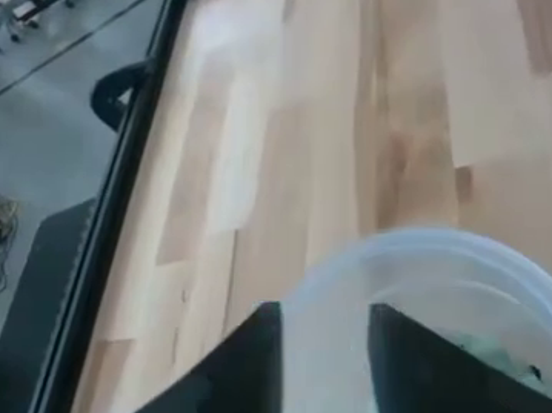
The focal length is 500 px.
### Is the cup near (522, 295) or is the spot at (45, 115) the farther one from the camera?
The spot at (45, 115).

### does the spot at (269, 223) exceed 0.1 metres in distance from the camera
Yep.

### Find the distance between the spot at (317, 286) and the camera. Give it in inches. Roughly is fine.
Around 7 inches.

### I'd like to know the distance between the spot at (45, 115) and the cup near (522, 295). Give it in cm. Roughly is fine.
Around 332 centimetres.

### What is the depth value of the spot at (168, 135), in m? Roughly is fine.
Around 0.44 metres.

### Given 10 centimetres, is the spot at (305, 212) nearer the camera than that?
Nope.

